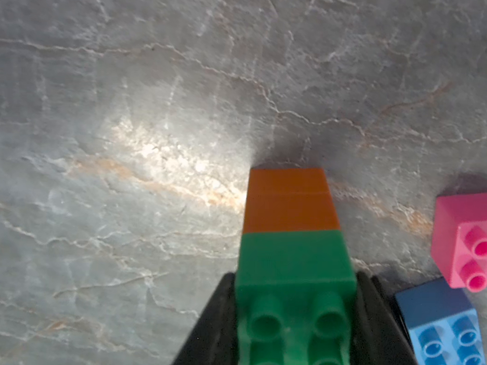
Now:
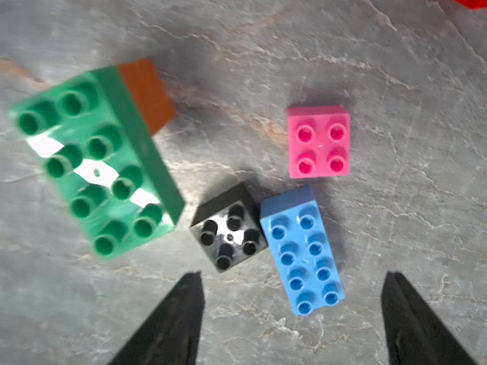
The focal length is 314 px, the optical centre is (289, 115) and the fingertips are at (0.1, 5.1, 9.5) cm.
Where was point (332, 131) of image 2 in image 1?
out of view
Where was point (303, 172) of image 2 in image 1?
[474, 285]
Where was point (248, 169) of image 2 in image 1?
[383, 262]
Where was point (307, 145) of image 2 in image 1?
[481, 256]
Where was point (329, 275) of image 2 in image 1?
out of view
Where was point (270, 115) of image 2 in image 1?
[416, 204]
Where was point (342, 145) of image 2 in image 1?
out of view
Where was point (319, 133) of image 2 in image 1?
out of view
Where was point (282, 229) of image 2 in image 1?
[438, 345]
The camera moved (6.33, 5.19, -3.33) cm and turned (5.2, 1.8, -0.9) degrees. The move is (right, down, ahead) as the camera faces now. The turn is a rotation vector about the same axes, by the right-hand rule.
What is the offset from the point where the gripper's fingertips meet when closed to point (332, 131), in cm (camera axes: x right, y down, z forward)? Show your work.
Match in image 1: out of view, so can't triangulate
Depth ≈ 15.9 cm
Right of the camera = (x - centre x) · depth / focal length = (332 - 289) · 15.9 / 314 = 2.2 cm
Down from the camera = (y - centre y) · depth / focal length = (131 - 115) · 15.9 / 314 = 0.8 cm
From the fingertips = (right, down, depth) - fingertips = (2.2, 0.8, 15.9) - (0.1, 5.1, 9.5) = (2.1, -4.3, 6.4) cm
Between the fingers? no
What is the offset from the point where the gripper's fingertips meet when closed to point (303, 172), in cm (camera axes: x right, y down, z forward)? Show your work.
Match in image 1: (474, 285)
Lens distortion: small
With the camera's turn undone = (474, 285) rotated by (-5.2, -1.8, 0.9) degrees = (468, 323)
Shift in x = 468 - 303 = 165 px
Pixels from centre = 468 - 289 = 179 px
Depth = (focal length · move right - pixels from centre · move ahead) / shift = (314 · 6.33 - 179 · (-3.33)) / 165 = (1987.62 - (-596.07)) / 165 = 2583.69 / 165 = 15.7 cm
Right of the camera ≈ 0.7 cm
Down from the camera ≈ 2.6 cm
From the fingertips = (right, down, depth) - fingertips = (0.7, 2.6, 15.7) - (0.1, 5.1, 9.5) = (0.6, -2.5, 6.2) cm
Between the fingers? no
